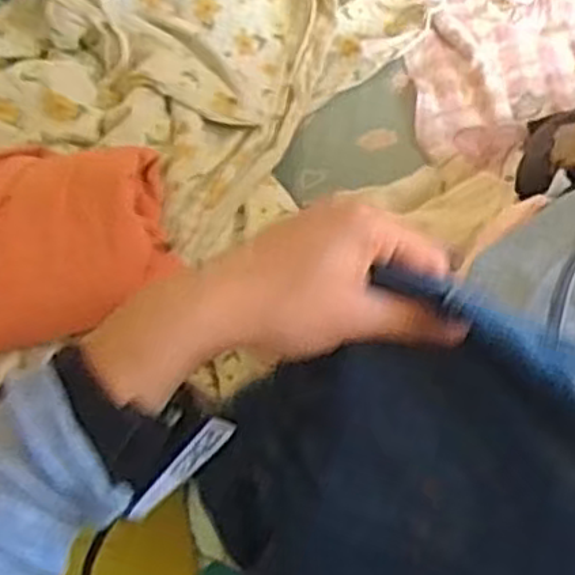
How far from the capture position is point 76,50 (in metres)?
1.206

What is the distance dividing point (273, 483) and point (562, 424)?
184 millimetres

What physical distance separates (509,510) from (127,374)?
0.191m

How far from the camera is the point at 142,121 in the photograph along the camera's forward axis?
1.120m

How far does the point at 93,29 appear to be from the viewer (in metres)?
1.187

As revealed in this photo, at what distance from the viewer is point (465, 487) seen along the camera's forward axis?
42.7 centimetres

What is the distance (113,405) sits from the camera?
392 mm

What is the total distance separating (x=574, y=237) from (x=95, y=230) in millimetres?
476

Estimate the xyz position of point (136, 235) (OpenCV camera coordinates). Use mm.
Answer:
(-149, -53, 927)

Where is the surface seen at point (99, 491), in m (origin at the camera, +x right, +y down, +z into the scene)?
(-0.079, 0.089, 0.399)

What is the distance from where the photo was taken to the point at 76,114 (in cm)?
111.3

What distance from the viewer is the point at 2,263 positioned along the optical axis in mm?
932

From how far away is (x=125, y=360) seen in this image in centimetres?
39.4

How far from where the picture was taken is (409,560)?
45.8 centimetres

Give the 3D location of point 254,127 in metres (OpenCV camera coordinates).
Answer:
(-0.038, -0.206, 1.145)
